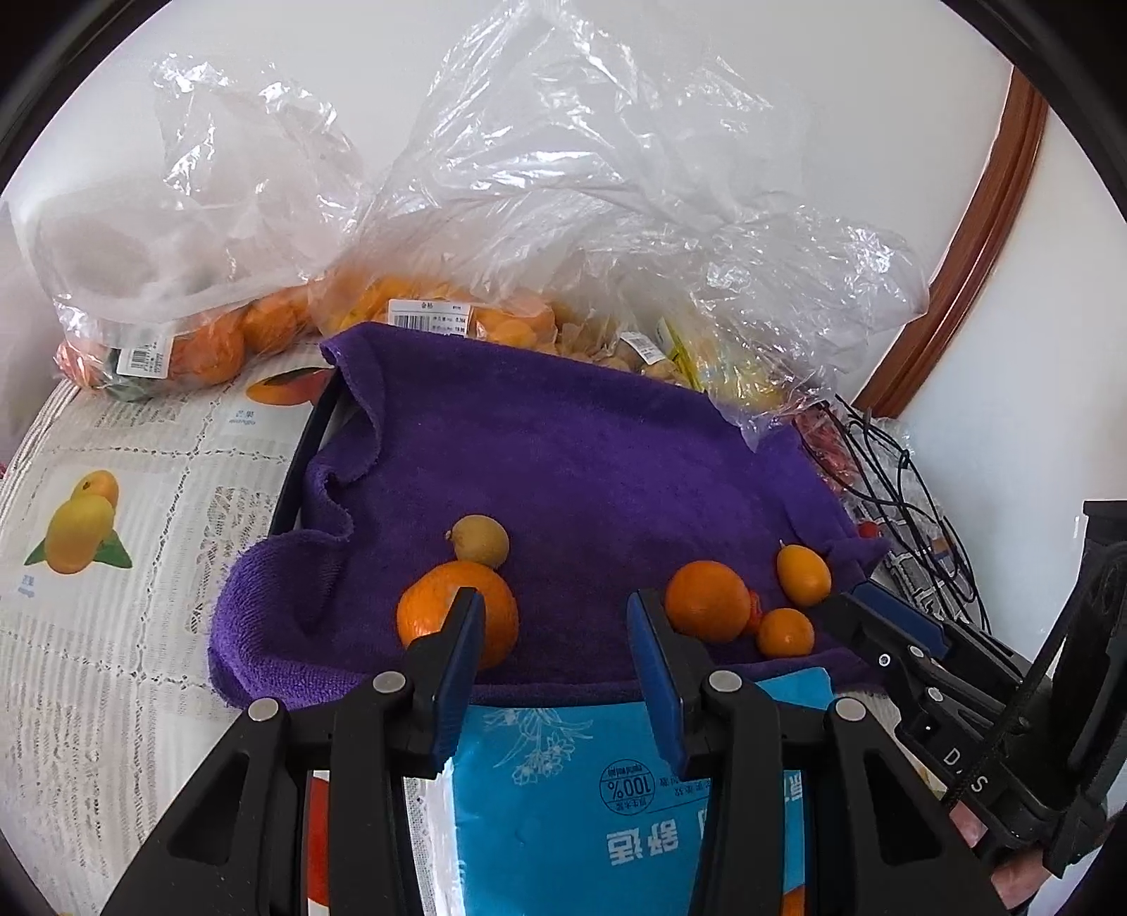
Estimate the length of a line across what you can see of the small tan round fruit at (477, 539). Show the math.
Real size ≈ 2.7 cm
Opposite edges: (449, 531), (509, 548)
Apparent size = √((509 − 449)² + (548 − 531)²) = 62 px
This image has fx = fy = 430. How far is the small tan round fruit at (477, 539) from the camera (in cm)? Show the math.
Distance = focal length × real size ÷ apparent size = 430 × 2.7 ÷ 62 = 18.7 cm
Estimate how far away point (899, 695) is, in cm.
10.3
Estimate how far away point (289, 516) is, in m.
0.14
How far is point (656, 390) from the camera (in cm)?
29.1
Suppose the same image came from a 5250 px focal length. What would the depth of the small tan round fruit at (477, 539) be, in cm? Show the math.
Distance = focal length × real size ÷ apparent size = 5250 × 2.7 ÷ 62 = 228.6 cm
